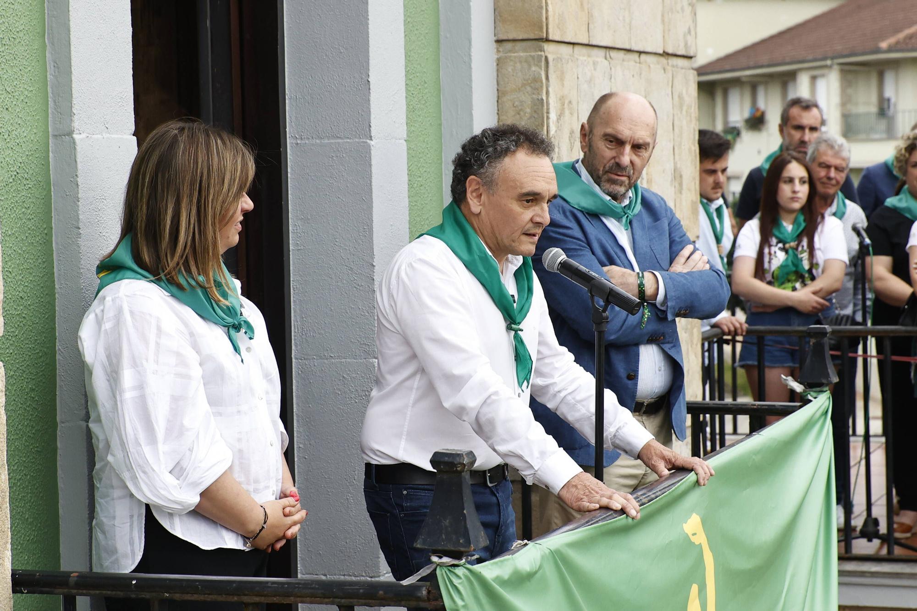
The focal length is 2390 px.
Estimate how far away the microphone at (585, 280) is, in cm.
590.6
